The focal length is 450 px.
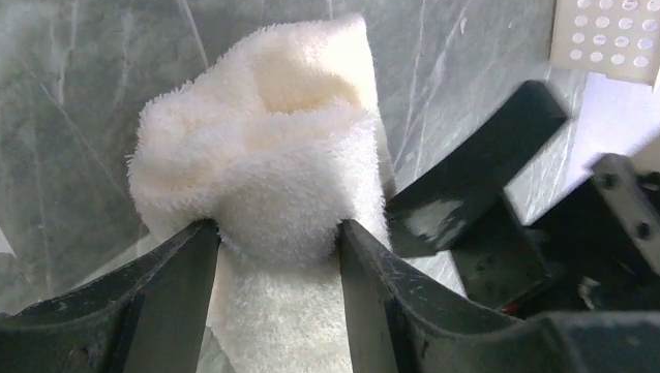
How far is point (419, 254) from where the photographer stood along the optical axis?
232mm

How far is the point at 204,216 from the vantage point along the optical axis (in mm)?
134

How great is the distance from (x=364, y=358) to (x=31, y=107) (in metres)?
0.10

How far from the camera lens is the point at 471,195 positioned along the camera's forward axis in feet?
0.64

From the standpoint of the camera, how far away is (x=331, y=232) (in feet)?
0.47

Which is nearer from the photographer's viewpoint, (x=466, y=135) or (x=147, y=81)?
(x=147, y=81)

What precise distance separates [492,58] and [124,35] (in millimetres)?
269

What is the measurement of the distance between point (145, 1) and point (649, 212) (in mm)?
174

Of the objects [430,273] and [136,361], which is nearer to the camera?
[136,361]

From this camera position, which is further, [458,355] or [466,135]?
[466,135]

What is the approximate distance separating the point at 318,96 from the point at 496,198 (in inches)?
4.16

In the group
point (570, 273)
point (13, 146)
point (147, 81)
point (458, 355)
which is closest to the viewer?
point (458, 355)

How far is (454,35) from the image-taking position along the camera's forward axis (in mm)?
268

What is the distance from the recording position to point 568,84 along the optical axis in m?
0.49

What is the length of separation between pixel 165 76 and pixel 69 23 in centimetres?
3.1

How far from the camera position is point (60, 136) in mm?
115

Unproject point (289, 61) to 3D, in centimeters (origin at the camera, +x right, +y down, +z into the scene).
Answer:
(-1.3, -3.9, 13.6)

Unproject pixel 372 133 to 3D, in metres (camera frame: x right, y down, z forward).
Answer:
(0.013, -0.017, 0.143)

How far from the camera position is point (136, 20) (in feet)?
0.40

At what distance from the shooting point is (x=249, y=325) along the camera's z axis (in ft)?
0.52

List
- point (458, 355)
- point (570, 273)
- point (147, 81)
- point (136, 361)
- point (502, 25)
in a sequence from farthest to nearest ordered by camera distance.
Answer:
point (502, 25) → point (570, 273) → point (147, 81) → point (136, 361) → point (458, 355)

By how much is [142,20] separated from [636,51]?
0.38 meters

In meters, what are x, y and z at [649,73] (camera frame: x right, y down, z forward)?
(0.250, -0.089, 0.366)
